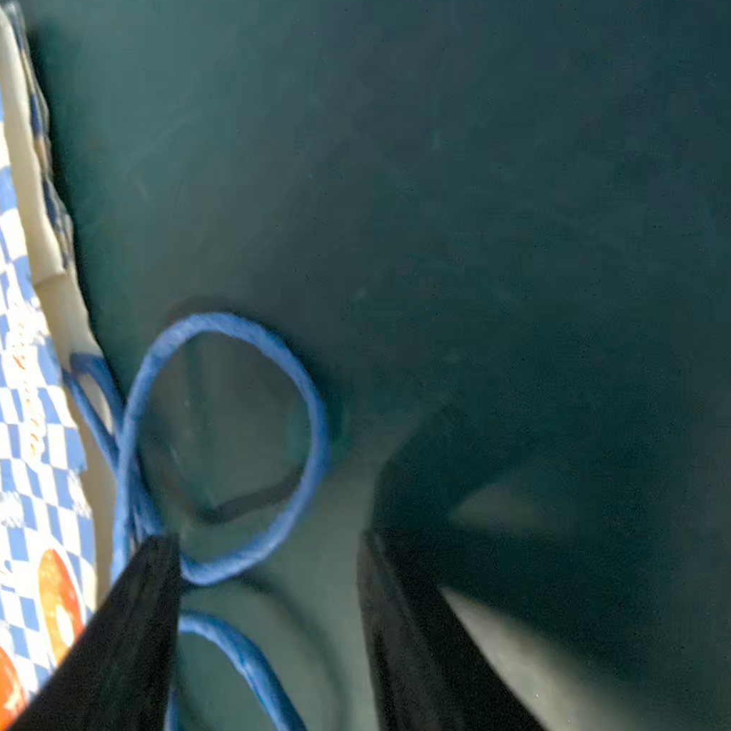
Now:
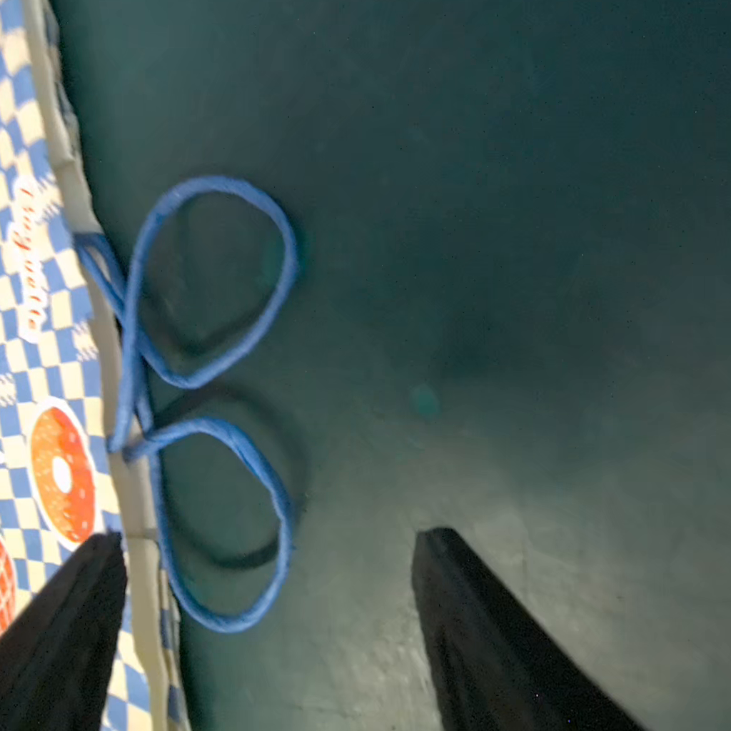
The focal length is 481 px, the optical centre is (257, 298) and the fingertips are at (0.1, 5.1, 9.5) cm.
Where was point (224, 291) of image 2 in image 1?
[240, 453]
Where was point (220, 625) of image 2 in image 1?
out of view
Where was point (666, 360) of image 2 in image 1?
out of view
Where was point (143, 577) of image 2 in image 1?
out of view
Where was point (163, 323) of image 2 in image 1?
[170, 476]
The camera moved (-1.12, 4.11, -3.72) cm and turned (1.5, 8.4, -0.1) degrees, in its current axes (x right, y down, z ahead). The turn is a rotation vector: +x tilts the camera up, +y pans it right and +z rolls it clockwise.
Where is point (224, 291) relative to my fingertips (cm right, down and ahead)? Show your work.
Same point in image 1: (240, 453)
Lens distortion: small
With the camera's turn undone = (240, 453) rotated by (-1.5, -8.4, 0.1) degrees = (168, 470)
Disparity in y = 470 − 291 = 179 px
Pixels from centre = 470 − 298 = 172 px
Depth = (focal length × move down − pixels from centre × move ahead) ÷ disparity = (481 × 4.11 − 172 × (-3.72)) ÷ 179 = (1976.91 − (-639.84)) ÷ 179 = 2616.75 ÷ 179 = 14.6 cm
Right of the camera = (x − centre x) × depth ÷ focal length = (224 − 257) × 14.6 ÷ 481 = -1.0 cm
Down from the camera = (y − centre y) × depth ÷ focal length = (291 − 298) × 14.6 ÷ 481 = -0.2 cm
From the fingertips = (right, down, depth) − fingertips = (-1.0, -0.2, 14.6) − (0.1, 5.1, 9.5) = (-1.1, -5.3, 5.1) cm
Between the fingers? no
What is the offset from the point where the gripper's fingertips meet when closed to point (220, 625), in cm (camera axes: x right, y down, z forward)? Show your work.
Same point in image 1: out of view, so can't triangulate
Depth ≈ 15.3 cm
Right of the camera ≈ -1.2 cm
Down from the camera ≈ 9.7 cm
From the fingertips = (right, down, depth) − fingertips = (-1.2, 9.7, 15.3) − (0.1, 5.1, 9.5) = (-1.3, 4.6, 5.8) cm
Between the fingers? no
